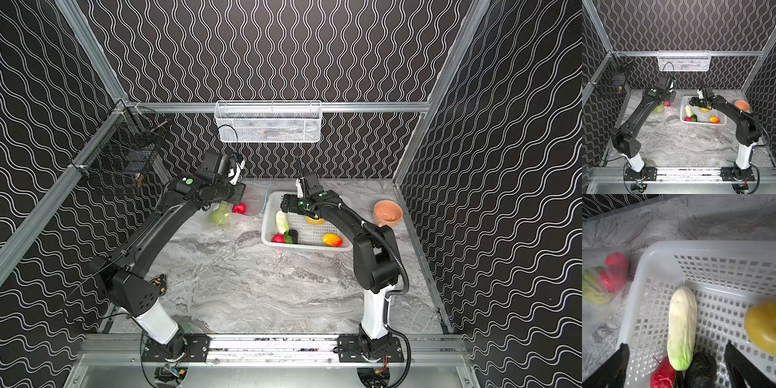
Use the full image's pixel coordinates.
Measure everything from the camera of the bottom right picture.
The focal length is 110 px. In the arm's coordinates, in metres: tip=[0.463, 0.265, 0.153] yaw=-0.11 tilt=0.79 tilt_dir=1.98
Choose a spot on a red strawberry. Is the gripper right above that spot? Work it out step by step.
Red strawberry: pixel (663, 375)
Where the gripper would land: (706, 329)
Offset right in the image ≈ -0.061 m
Offset up in the image ≈ -0.065 m
Image right, in the arm's axes = (cos(yaw), sin(yaw)) = (cos(-0.11), sin(-0.11)) = (0.994, -0.110)
Image up, in the arm's axes = (-sin(yaw), cos(yaw)) = (0.110, 0.994)
Move = offset right × image right + offset up × image up = -0.061 × (0.994, -0.110) + (-0.065) × (0.110, 0.994) = (-0.068, -0.058) m
New position = tip + move = (0.463, 0.265) + (-0.068, -0.058) = (0.395, 0.207) m
Length of the move = √((-0.068)² + (-0.058)²) = 0.089 m
Lined up (within 0.02 m)? 0.089 ≥ 0.02, so no
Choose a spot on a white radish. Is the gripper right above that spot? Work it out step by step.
White radish: pixel (682, 325)
Where the gripper would land: (706, 329)
Offset right in the image ≈ -0.029 m
Offset up in the image ≈ 0.010 m
Image right, in the arm's axes = (cos(yaw), sin(yaw)) = (cos(-0.11), sin(-0.11)) = (0.994, -0.110)
Image up, in the arm's axes = (-sin(yaw), cos(yaw)) = (0.110, 0.994)
Move = offset right × image right + offset up × image up = -0.029 × (0.994, -0.110) + 0.010 × (0.110, 0.994) = (-0.028, 0.013) m
New position = tip + move = (0.463, 0.265) + (-0.028, 0.013) = (0.435, 0.278) m
Length of the move = √((-0.028)² + 0.013²) = 0.031 m
Lined up (within 0.02 m)? 0.031 ≥ 0.02, so no
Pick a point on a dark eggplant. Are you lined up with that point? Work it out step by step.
Dark eggplant: pixel (700, 370)
Where the gripper would land: (706, 329)
Offset right in the image ≈ -0.003 m
Offset up in the image ≈ -0.052 m
Image right, in the arm's axes = (cos(yaw), sin(yaw)) = (cos(-0.11), sin(-0.11)) = (0.994, -0.110)
Image up, in the arm's axes = (-sin(yaw), cos(yaw)) = (0.110, 0.994)
Move = offset right × image right + offset up × image up = -0.003 × (0.994, -0.110) + (-0.052) × (0.110, 0.994) = (-0.009, -0.051) m
New position = tip + move = (0.463, 0.265) + (-0.009, -0.051) = (0.454, 0.214) m
Length of the move = √((-0.009)² + (-0.051)²) = 0.052 m
Lined up (within 0.02 m)? 0.052 ≥ 0.02, so no
